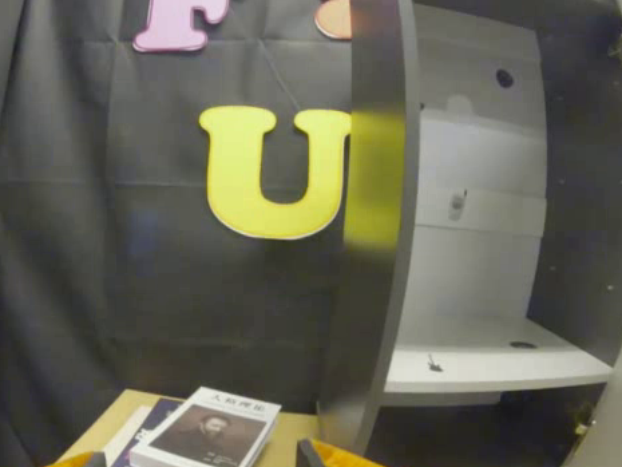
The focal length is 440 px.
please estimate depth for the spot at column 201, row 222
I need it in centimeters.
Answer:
77.9 cm.
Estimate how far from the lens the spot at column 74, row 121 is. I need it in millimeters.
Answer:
713 mm.
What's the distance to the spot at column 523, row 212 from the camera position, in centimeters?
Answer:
67.3 cm.
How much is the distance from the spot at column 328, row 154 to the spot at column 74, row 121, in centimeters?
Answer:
49.4 cm.
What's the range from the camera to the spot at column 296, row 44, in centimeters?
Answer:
75.2 cm.
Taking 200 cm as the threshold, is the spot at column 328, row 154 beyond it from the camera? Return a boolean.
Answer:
False
